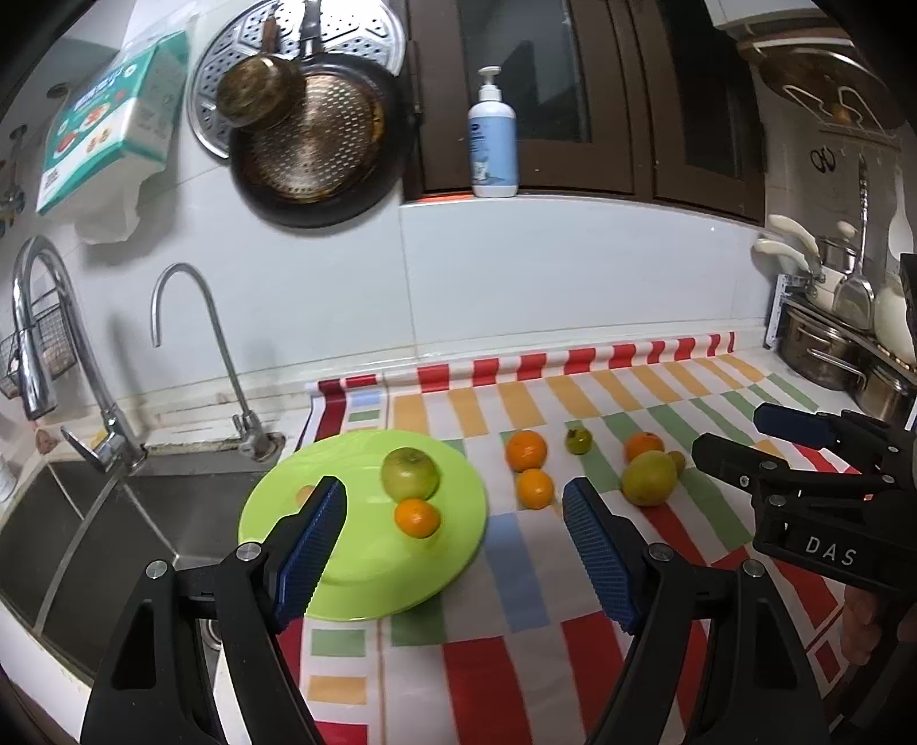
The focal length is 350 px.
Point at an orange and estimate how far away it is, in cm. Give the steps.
Pixel: (526, 449)
Edge pixels: (505, 454), (546, 445)
Span in pixels = sqrt((546 - 505)^2 + (454 - 445)^2) = 42 px
True span: about 3.9 cm
Distance from the camera = focal length * true span / span in pixels = 350 * 3.9 / 42 = 32.5 cm
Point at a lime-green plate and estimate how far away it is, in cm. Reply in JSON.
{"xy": [380, 572], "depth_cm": 23.5}
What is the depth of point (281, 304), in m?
0.414
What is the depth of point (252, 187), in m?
0.306
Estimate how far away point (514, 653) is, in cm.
17.8
